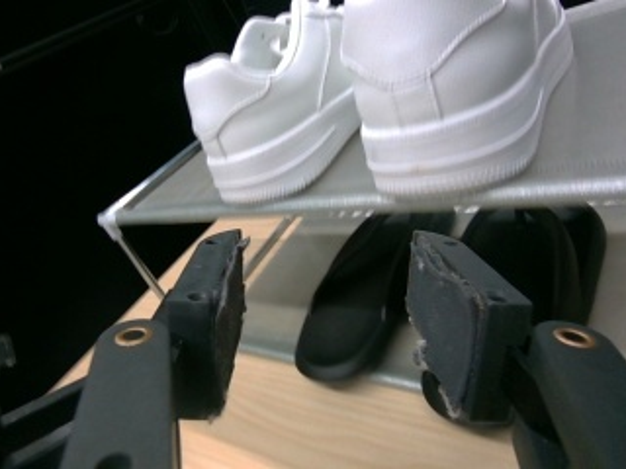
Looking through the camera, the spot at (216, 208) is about 32.0 cm away.
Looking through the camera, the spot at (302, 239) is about 60.8 cm away.
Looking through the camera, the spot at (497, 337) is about 7.3 cm away.
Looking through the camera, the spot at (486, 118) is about 19.0 cm away.
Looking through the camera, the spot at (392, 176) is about 21.9 cm away.
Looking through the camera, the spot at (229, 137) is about 26.7 cm away.
